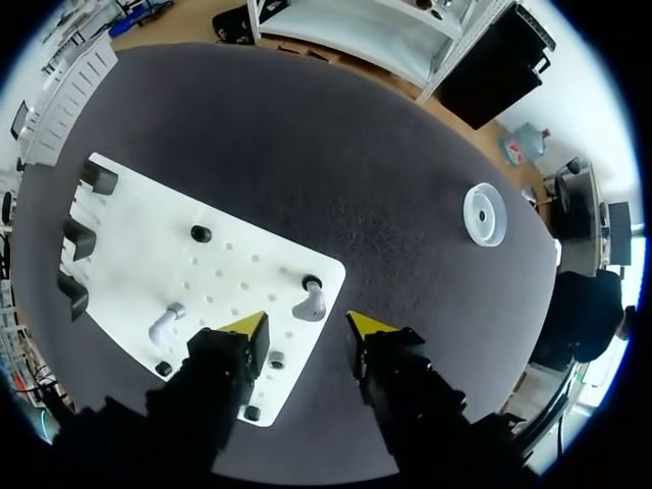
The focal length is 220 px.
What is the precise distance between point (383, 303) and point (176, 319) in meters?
0.150

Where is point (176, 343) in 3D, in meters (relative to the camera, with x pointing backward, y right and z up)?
(-0.128, -0.106, -0.083)

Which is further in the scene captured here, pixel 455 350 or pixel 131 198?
pixel 455 350

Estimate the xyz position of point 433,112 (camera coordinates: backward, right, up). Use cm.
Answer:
(-100.9, 73.8, 77.0)

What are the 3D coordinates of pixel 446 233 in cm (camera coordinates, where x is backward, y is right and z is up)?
(-16.0, 11.4, 0.3)

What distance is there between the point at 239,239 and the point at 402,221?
0.395 ft

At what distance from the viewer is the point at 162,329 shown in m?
0.100

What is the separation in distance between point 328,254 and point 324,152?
7.7 cm

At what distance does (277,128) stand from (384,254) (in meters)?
0.127

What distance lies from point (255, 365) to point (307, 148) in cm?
14.5

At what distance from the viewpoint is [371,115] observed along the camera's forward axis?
162mm

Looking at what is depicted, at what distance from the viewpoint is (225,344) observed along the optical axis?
7.2 cm

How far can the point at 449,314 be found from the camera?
15.5cm

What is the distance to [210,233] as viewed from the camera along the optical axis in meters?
0.135

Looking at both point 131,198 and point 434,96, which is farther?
point 434,96

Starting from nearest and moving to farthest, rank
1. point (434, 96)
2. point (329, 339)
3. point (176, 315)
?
point (176, 315)
point (329, 339)
point (434, 96)

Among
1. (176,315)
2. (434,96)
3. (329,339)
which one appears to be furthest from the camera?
(434,96)

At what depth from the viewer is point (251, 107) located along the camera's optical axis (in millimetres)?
153

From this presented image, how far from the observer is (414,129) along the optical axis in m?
0.165

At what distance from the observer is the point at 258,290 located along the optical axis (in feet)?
0.451

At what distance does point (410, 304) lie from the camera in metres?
0.152

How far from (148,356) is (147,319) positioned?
0.037 metres

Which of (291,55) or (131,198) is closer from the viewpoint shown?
(131,198)
